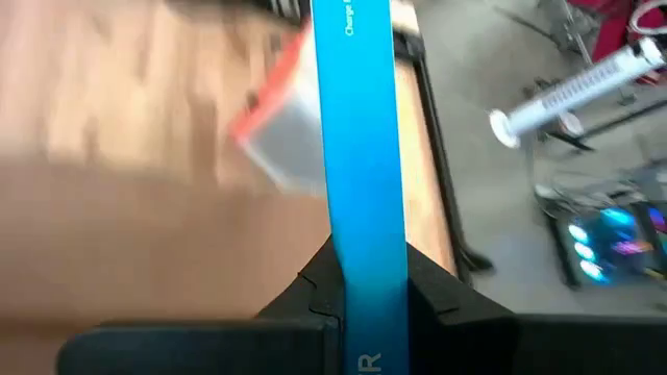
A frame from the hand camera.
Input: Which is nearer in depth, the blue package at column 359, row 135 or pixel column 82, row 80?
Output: blue package at column 359, row 135
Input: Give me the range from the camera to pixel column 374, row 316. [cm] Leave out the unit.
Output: 7.5
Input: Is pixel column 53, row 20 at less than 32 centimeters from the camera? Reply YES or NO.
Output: NO.
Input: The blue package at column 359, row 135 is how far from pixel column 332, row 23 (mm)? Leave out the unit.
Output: 25
